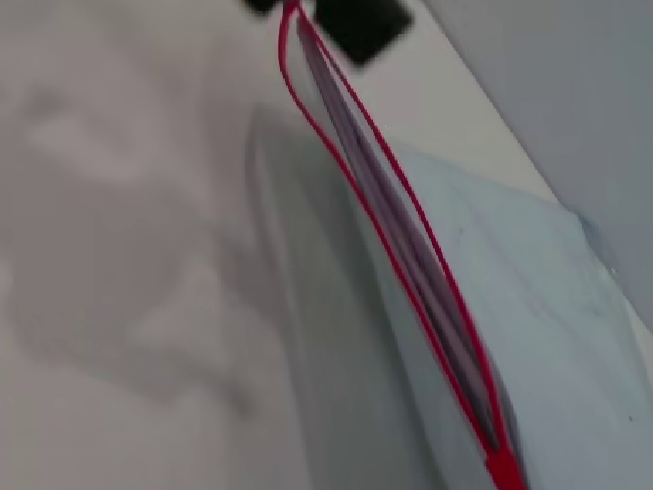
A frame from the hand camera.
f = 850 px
The depth of the spot at pixel column 554, row 89 is 444 mm.
The spot at pixel column 502, row 95 has a depth from the camera of 475 mm.
The distance between the camera and the spot at pixel column 581, row 142 comes out to 438 mm.
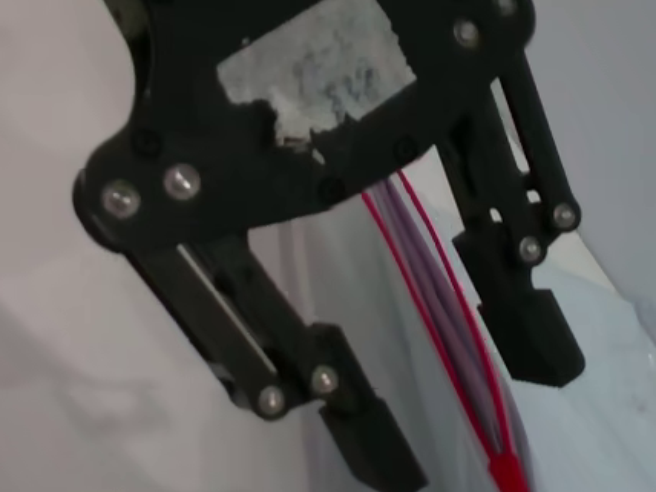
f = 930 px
The depth of the spot at pixel column 627, row 132 is 441 mm.
The spot at pixel column 618, row 51 has a depth from the camera of 435 mm.
The distance between the camera and the spot at pixel column 423, row 387 comes out to 346 mm.
